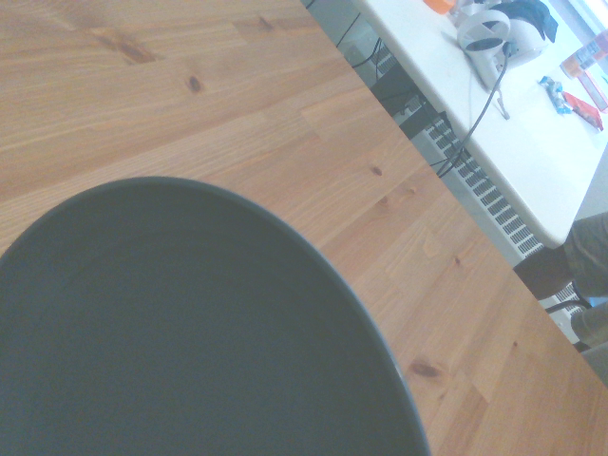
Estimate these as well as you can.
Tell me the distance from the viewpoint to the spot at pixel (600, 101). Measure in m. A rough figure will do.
1.56 meters
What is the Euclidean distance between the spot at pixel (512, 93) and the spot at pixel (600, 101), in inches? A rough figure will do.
23 inches
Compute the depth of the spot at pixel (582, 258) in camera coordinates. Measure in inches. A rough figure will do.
60 inches
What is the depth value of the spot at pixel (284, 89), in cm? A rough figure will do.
64 centimeters
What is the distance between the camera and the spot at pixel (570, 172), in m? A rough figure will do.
1.09 meters
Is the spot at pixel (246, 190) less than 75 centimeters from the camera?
yes
